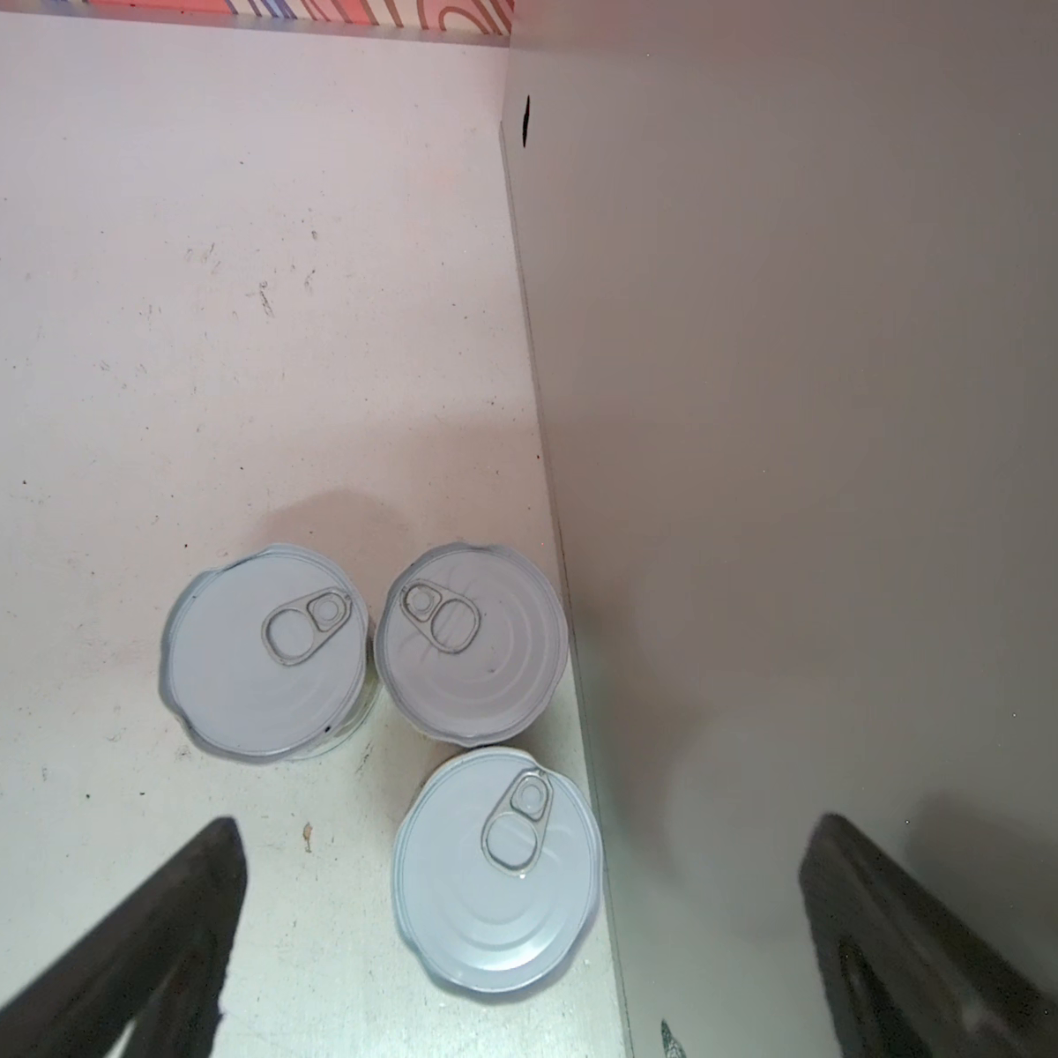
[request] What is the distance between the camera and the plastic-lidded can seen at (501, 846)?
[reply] 0.209 m.
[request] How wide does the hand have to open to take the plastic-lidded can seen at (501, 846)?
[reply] 0.073 m.
